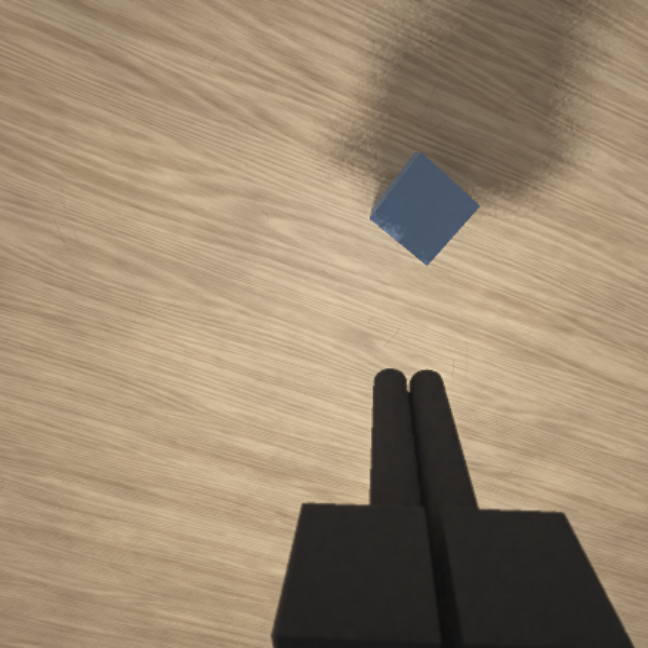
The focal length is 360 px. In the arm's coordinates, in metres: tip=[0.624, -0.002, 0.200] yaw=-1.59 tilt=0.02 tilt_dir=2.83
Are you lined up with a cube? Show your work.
Cube: at (422, 209)
Spot straight below the gripper: (396, 280)
Offset right in the picture: about 0.008 m
Offset up in the picture: about 0.044 m
Picture right, in the arm's axes = (cos(yaw), sin(yaw)) = (cos(-1.59), sin(-1.59)) = (-0.019, -1.000)
Picture up, in the arm's axes = (-sin(yaw), cos(yaw)) = (1.000, -0.019)
Move = offset right * picture right + offset up * picture up = 0.008 * (-0.019, -1.000) + 0.044 * (1.000, -0.019) = (0.044, -0.009) m
Target = tip + move = (0.624, -0.002) + (0.044, -0.009) = (0.668, -0.011) m
Length of the move = sqrt(0.044^2 + (-0.009)^2) = 0.045 m
Lined up (within 0.02 m)? 0.045 >= 0.02, so no
